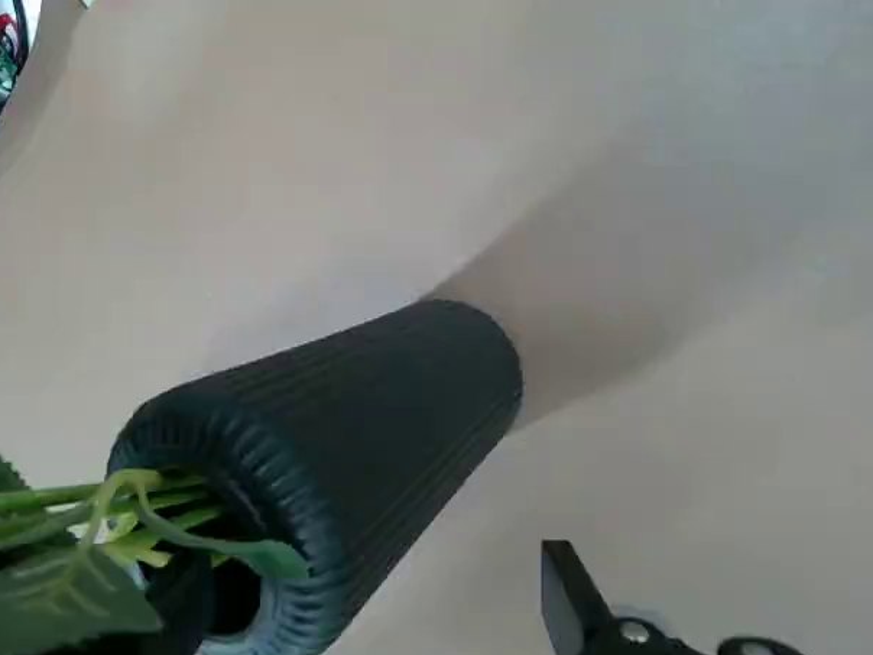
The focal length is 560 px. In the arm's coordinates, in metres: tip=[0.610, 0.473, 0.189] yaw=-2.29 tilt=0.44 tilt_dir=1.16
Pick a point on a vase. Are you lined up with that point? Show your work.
Vase: at (403, 414)
Spot straight below the gripper: (444, 472)
Offset right in the image ≈ -0.014 m
Offset up in the image ≈ 0.021 m
Image right, in the arm's axes = (cos(yaw), sin(yaw)) = (cos(-2.29), sin(-2.29)) = (-0.659, -0.752)
Image up, in the arm's axes = (-sin(yaw), cos(yaw)) = (0.752, -0.659)
Move = offset right * image right + offset up * image up = -0.014 * (-0.659, -0.752) + 0.021 * (0.752, -0.659) = (0.025, -0.003) m
Target = tip + move = (0.610, 0.473) + (0.025, -0.003) = (0.635, 0.470) m
Length of the move = sqrt(0.025^2 + (-0.003)^2) = 0.025 m
Lined up (within 0.02 m)? 0.025 >= 0.02, so no
